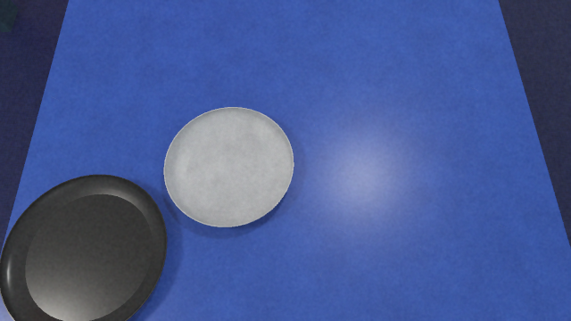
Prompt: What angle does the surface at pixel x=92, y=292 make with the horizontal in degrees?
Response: about 0 deg

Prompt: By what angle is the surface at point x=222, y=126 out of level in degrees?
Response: about 21 deg

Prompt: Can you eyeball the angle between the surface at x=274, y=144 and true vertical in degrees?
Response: about 67 deg

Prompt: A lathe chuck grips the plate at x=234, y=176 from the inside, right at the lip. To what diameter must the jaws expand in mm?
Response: about 203 millimeters

